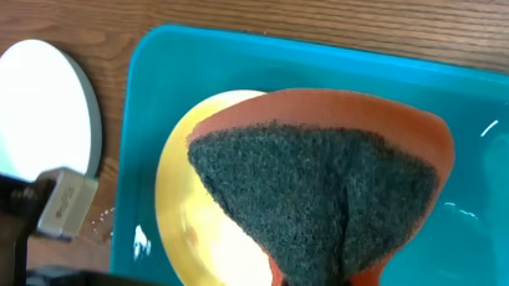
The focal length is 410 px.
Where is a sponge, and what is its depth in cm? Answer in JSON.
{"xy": [322, 162], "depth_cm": 8.0}
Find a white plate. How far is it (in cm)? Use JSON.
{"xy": [42, 128], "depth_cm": 44.2}
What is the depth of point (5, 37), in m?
0.471
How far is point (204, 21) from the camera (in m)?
0.341
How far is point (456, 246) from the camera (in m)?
0.262
